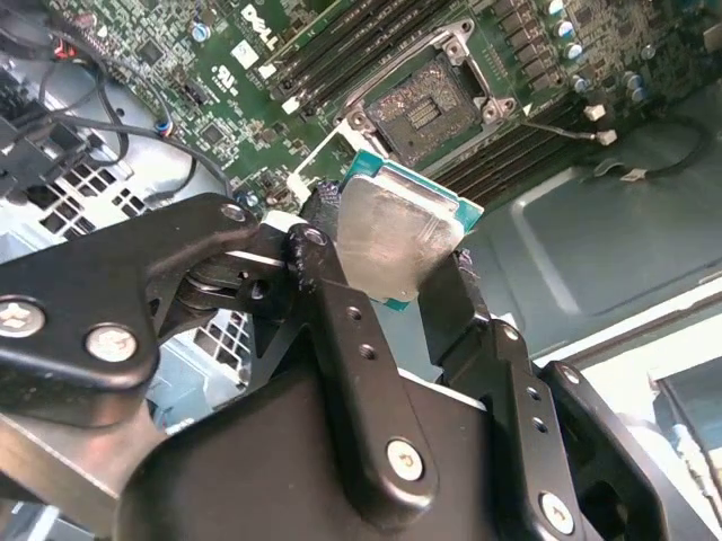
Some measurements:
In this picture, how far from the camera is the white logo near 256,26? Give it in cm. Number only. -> 26.2
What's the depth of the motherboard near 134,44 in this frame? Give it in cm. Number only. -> 26.8
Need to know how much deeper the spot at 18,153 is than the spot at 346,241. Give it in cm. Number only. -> 8.4
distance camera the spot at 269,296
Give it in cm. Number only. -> 10.8
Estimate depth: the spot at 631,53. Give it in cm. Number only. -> 26.7
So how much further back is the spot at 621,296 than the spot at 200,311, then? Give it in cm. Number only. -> 11.9
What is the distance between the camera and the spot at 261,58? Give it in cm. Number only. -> 27.2
